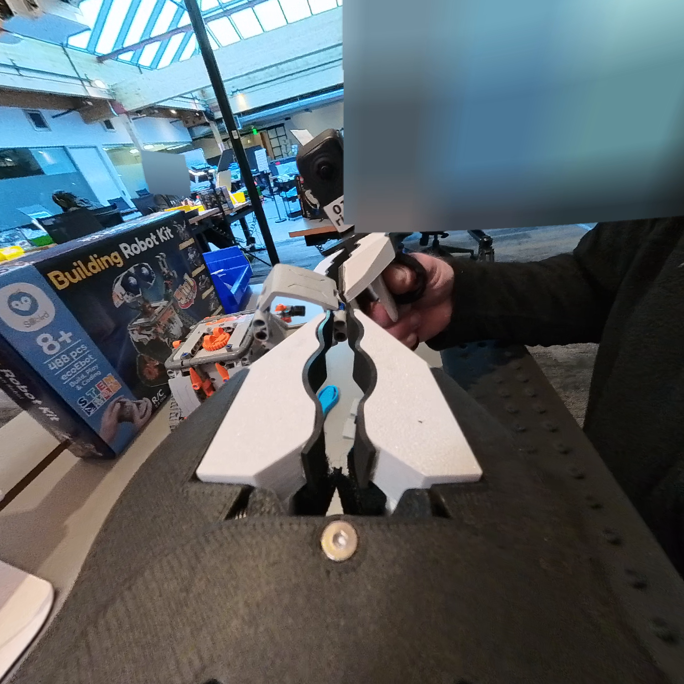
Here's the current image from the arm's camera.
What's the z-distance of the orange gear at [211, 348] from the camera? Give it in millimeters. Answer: The orange gear at [211, 348] sits about 302 mm away.
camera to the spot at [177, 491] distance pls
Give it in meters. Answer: It's about 0.060 m away.
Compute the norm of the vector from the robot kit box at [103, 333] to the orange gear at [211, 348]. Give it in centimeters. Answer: About 15.1 cm, straight-line.
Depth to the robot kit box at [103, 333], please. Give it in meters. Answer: 0.340 m from the camera.
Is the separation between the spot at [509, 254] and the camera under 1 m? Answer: no
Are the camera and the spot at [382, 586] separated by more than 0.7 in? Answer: yes
